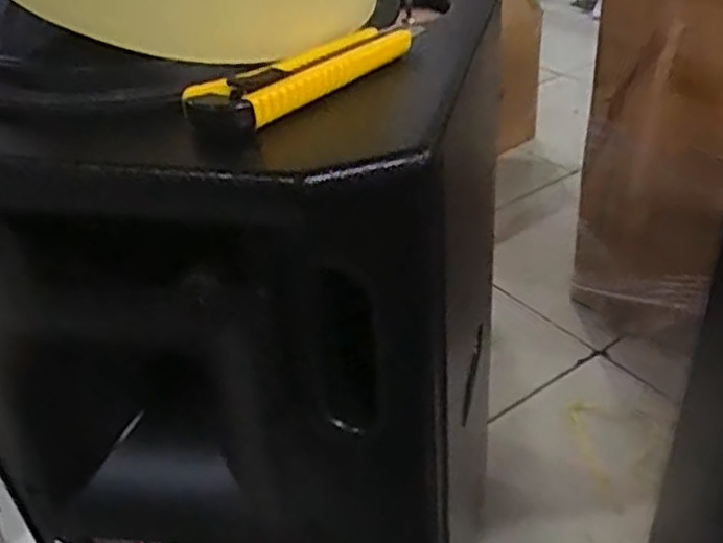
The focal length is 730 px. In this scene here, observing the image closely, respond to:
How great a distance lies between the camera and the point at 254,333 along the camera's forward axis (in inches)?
16.74

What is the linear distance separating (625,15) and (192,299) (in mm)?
721

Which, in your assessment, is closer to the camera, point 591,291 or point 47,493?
point 47,493

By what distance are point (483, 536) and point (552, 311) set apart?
0.415 metres

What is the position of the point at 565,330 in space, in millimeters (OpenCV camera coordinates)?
(309, 89, 1102)

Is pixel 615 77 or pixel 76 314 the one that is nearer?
pixel 76 314

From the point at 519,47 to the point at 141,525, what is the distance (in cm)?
121.7

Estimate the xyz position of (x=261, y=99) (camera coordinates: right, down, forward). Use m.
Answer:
(-0.046, -0.079, 0.333)

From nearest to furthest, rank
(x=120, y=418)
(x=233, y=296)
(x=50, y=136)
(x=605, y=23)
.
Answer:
1. (x=50, y=136)
2. (x=233, y=296)
3. (x=120, y=418)
4. (x=605, y=23)

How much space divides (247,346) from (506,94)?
46.72 inches

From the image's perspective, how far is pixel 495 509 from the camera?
850mm

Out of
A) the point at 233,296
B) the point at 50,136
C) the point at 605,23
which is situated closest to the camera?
the point at 50,136

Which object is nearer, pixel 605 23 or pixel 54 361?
pixel 54 361

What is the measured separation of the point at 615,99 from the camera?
95.1cm

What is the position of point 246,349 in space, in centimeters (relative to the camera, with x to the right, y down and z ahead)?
(-6.9, 4.6, 43.4)

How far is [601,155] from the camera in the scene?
3.284 ft

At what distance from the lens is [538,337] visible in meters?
1.089

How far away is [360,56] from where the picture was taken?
0.377 meters

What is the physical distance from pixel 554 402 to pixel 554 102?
1072mm

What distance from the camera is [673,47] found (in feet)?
2.781

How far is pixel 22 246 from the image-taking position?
400mm

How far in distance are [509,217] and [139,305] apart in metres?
1.004

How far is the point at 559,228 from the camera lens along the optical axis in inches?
49.44
